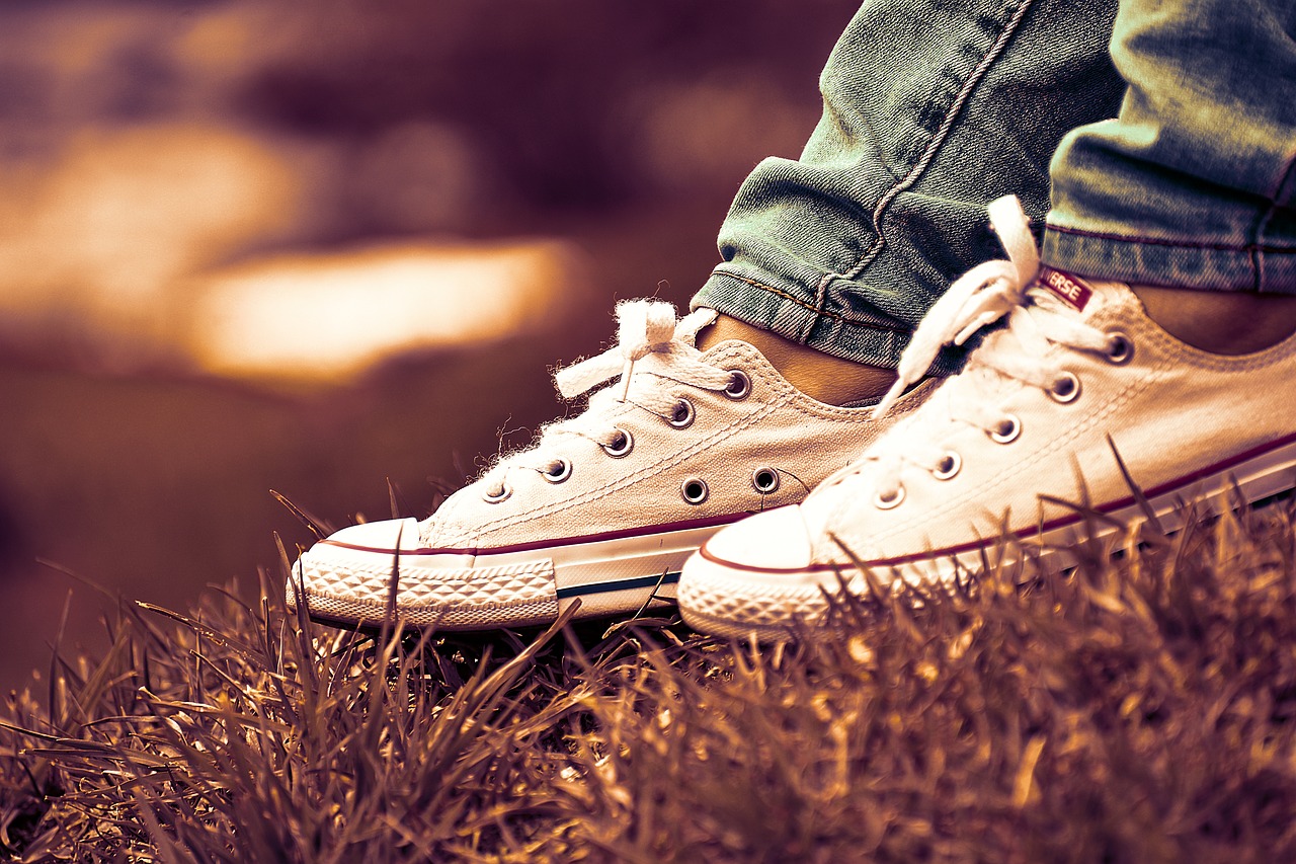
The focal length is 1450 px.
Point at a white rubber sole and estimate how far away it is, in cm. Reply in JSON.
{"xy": [496, 580], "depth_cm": 45.1}
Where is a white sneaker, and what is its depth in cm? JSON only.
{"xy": [599, 488], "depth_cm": 46.2}
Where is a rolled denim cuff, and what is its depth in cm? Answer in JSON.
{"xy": [809, 320], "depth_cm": 46.7}
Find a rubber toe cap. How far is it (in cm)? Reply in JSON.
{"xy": [763, 543], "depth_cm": 41.5}
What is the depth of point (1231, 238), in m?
0.397
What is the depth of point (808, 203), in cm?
48.6
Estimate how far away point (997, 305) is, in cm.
43.2
